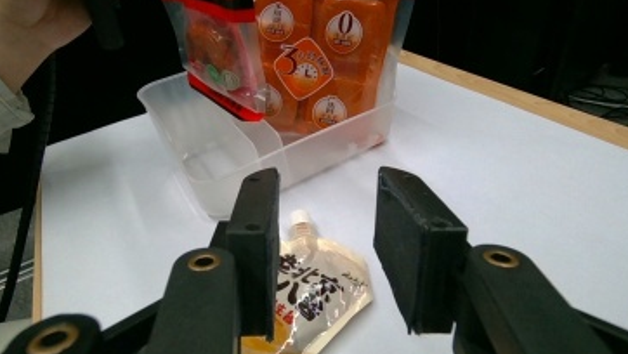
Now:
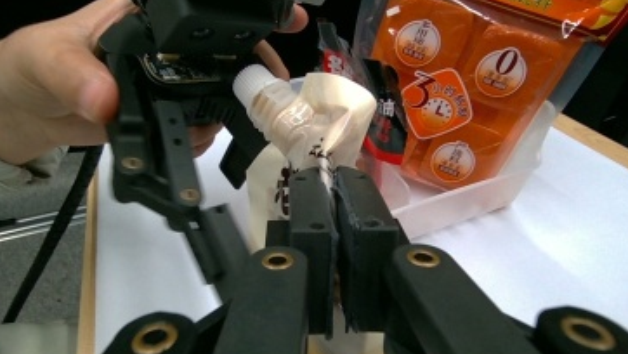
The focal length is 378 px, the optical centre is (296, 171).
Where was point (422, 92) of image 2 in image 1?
[290, 61]
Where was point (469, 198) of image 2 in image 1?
[339, 137]
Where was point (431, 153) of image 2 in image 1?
[310, 110]
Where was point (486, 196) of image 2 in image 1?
[357, 135]
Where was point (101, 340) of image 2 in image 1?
[48, 301]
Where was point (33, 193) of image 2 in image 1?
[11, 245]
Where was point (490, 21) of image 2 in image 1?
out of view
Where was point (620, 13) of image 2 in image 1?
out of view
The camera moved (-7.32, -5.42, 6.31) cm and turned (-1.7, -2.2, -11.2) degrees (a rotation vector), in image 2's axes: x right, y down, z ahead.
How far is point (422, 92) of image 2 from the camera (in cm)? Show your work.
Match in image 1: (290, 61)
Lens distortion: small
Without the rotation = (290, 61) rotated by (1.7, 2.2, 11.2) degrees = (327, 51)
Disparity in x = 327 - 422 = -95 px
Pixels from centre = 327 - 296 = 31 px
Depth = (focal length * move right - pixels from centre * move ahead) / disparity = (378 * (-7.32) - 31 * 6.31) / (-95) = (-2766.96 - 195.61) / (-95) = -2962.57 / (-95) = 31.2 cm
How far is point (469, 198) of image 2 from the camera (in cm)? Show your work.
Match in image 1: (339, 137)
Lens distortion: small
Without the rotation = (339, 137) rotated by (1.7, 2.2, 11.2) degrees = (361, 136)
Disparity in x = 361 - 469 = -108 px
Pixels from centre = 361 - 296 = 65 px
Depth = (focal length * move right - pixels from centre * move ahead) / disparity = (378 * (-7.32) - 65 * 6.31) / (-108) = (-2766.96 - 410.15) / (-108) = -3177.11 / (-108) = 29.4 cm
